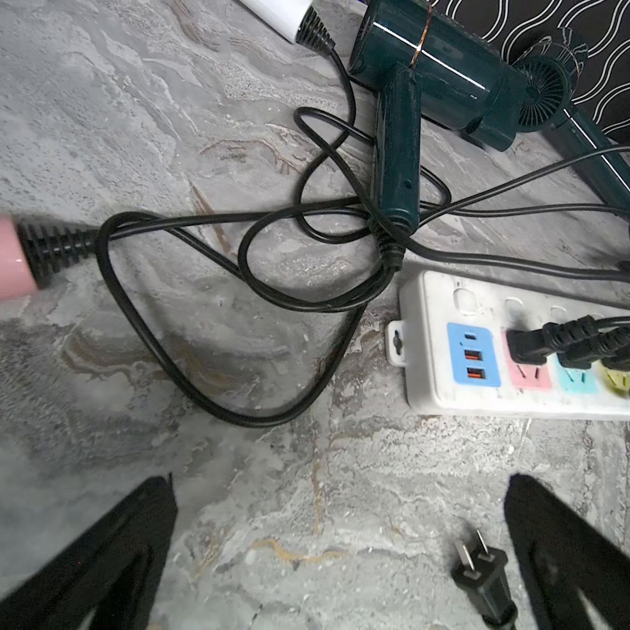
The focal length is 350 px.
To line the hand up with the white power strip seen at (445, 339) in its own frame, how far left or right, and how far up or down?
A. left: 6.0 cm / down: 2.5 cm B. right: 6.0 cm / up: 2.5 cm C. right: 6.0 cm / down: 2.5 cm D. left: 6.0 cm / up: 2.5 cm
C
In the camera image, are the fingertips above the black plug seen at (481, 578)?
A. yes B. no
A
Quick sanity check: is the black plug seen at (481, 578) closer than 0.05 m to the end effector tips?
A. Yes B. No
B
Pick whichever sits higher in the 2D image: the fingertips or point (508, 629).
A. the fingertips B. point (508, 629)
A
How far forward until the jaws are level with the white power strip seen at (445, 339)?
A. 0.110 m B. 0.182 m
A
